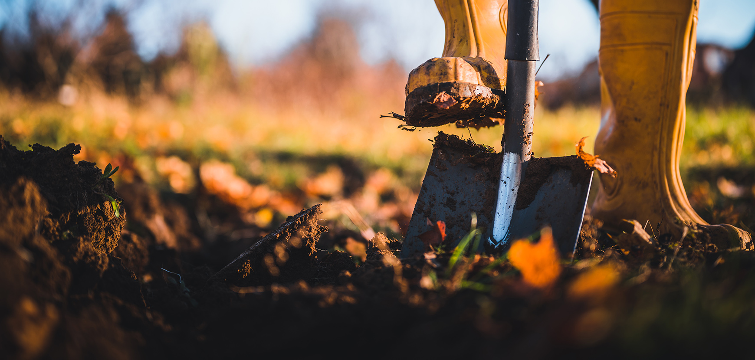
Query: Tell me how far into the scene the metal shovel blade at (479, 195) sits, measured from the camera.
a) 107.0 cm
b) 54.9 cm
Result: b)
